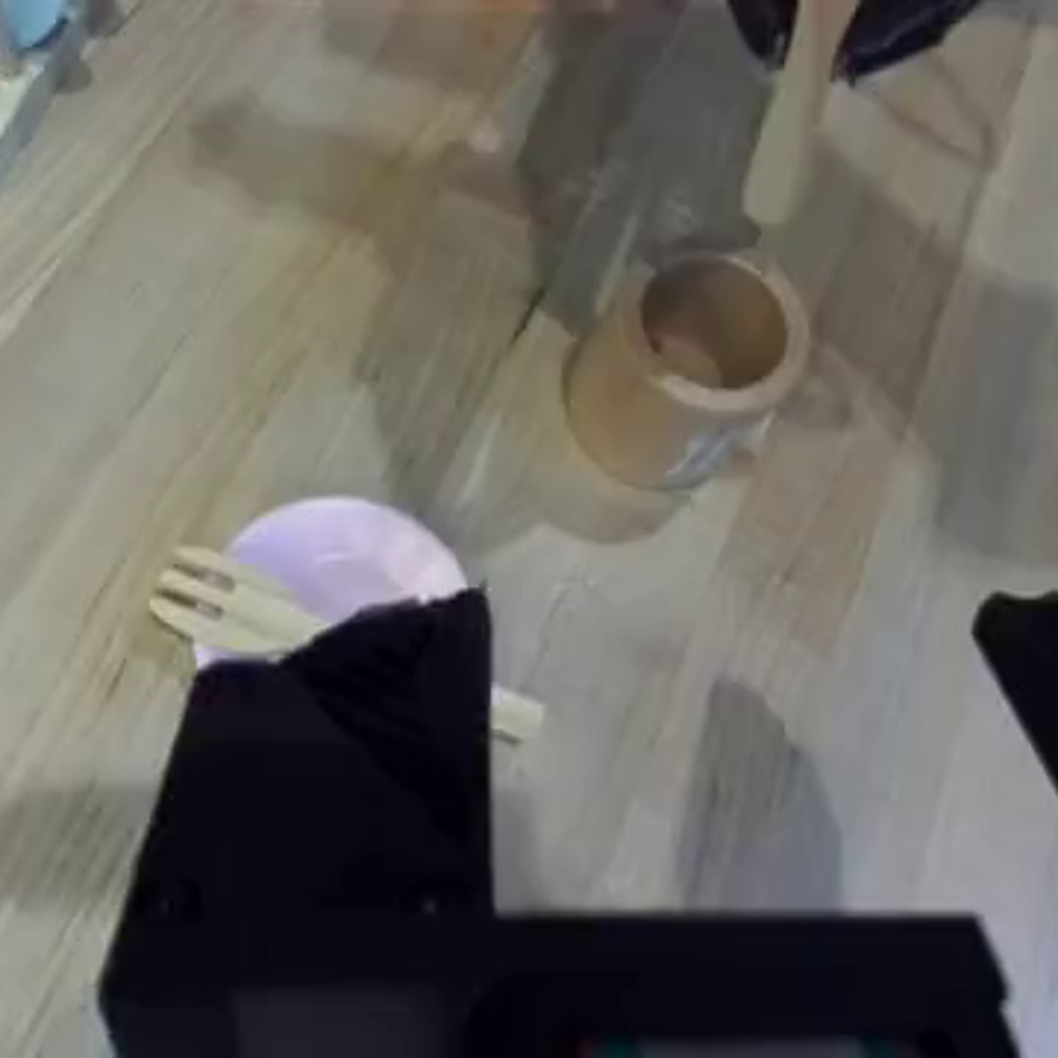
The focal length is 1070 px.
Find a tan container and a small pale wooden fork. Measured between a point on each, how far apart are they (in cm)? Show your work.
Tan container: pixel (683, 401), depth ≈ 29.8 cm
Small pale wooden fork: pixel (224, 603), depth ≈ 29.1 cm
Gap in the image plane ≈ 13.8 cm
Depth gap = 29.8 - 29.1 = 0.7 cm
Distance = sqrt(gap in the image plane^2 + depth gap^2) = sqrt(13.8^2 + 0.7^2) = 13.8 cm
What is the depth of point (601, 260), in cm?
37.5
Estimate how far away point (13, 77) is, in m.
0.337
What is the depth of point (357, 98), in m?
0.379
